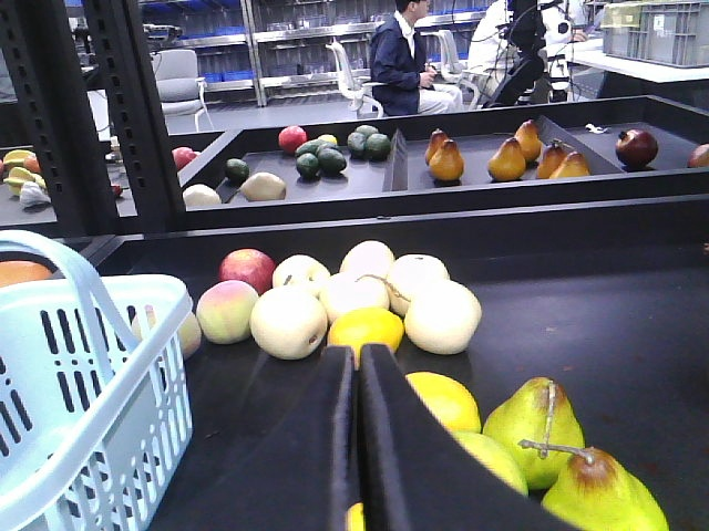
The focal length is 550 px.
Seen from the camera, the basket located at (78, 377) lies at a depth of 53.4cm.
Measured from the camera, the farther of the surface at (386, 148) and the surface at (630, 156) is the surface at (386, 148).
The estimated depth of the surface at (167, 415) from the camera is 45.1cm.
In this image, the surface at (577, 267) is behind the surface at (219, 315) by roughly 12.6cm.
